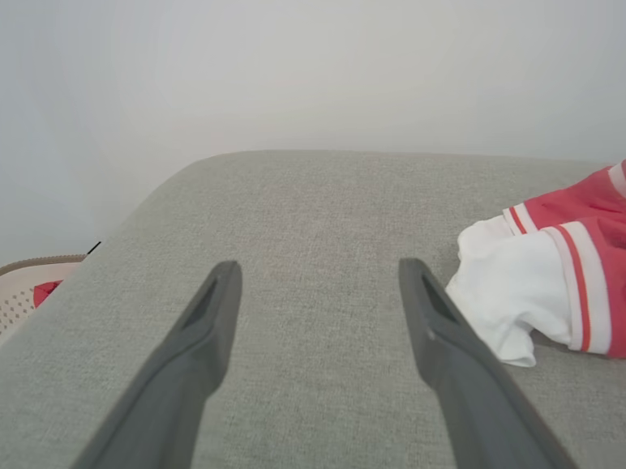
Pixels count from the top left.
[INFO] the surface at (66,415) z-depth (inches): 9.3
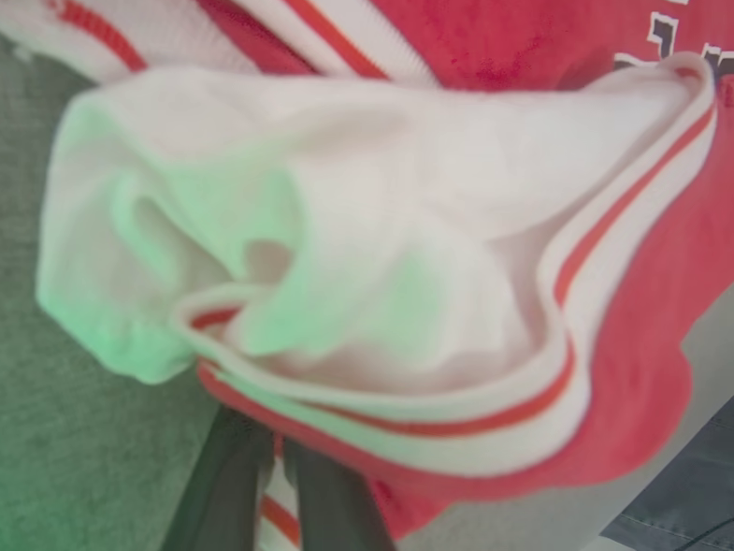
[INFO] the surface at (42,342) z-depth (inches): 2.2
